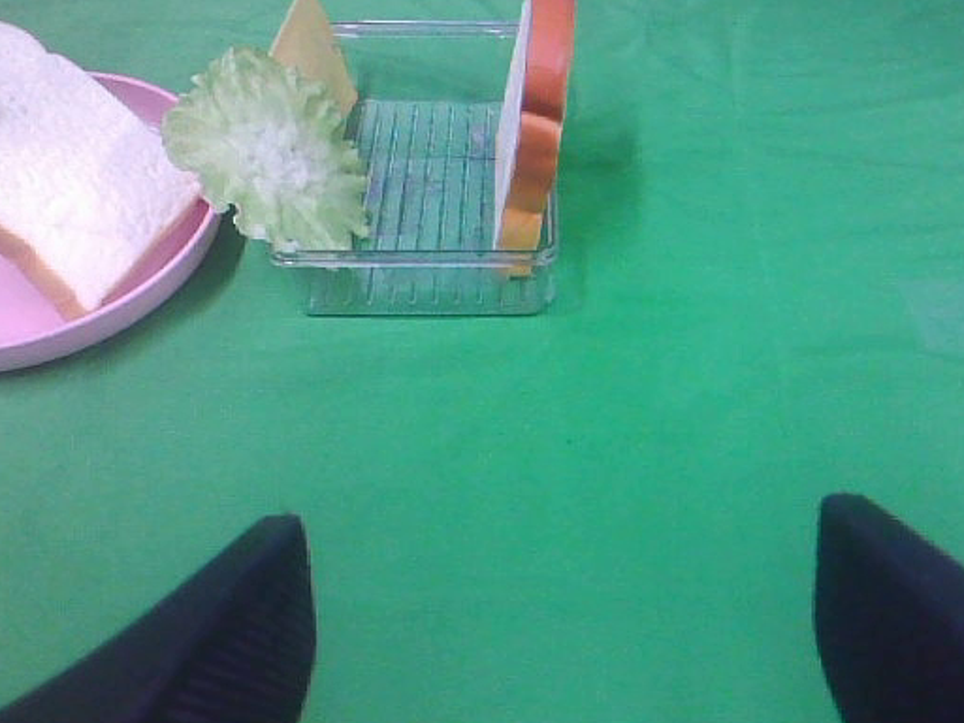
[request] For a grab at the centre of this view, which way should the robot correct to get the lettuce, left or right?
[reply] left
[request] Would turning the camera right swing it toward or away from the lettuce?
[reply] away from
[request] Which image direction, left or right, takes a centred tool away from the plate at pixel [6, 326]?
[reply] right
